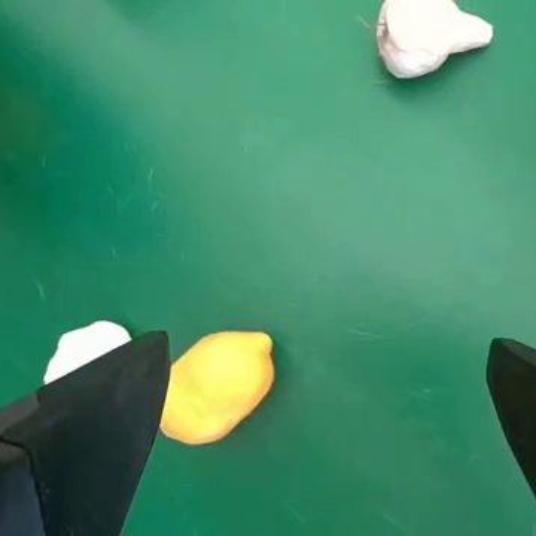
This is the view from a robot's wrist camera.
Question: With left and right reversed by mistake, which of the whitish bulb at pixel column 428, row 30 or the orange-yellow fruit at pixel column 222, row 372 would be picked as 'the one on the right'?
Answer: the orange-yellow fruit

Question: If the gripper closed right now aiming at the whitish bulb at pixel column 428, row 30, on which side of the gripper, from the camera's view, would the whitish bulb at pixel column 428, row 30 be left behind, right or left?
Answer: right

Question: To drag a selection box from the center of the orange-yellow fruit at pixel column 222, row 372 to the center of the whitish bulb at pixel column 428, row 30 in top-origin pixel coordinates, would the y displacement be positive or negative?
Answer: negative

